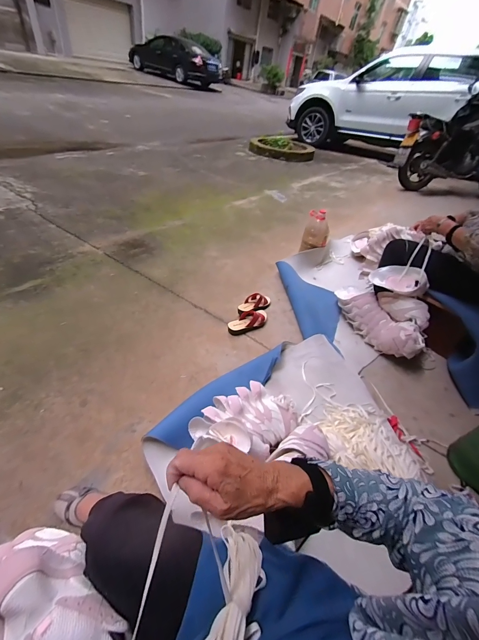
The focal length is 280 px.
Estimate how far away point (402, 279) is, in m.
1.295
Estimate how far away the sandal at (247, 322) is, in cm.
136.8
